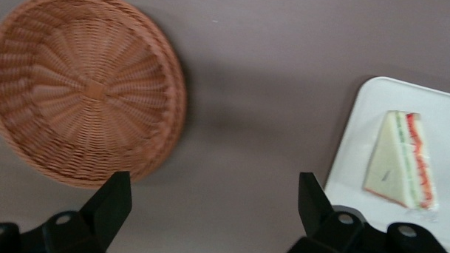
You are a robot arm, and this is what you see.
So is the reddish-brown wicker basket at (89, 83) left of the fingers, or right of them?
left

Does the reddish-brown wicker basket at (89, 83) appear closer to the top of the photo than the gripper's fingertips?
yes

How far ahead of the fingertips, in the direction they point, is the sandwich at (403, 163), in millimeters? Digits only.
215

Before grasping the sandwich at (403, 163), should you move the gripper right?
yes

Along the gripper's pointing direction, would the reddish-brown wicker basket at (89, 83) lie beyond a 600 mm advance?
no

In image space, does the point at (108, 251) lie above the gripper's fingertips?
no

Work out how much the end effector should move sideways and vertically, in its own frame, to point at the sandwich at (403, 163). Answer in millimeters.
right by 240 and down by 93

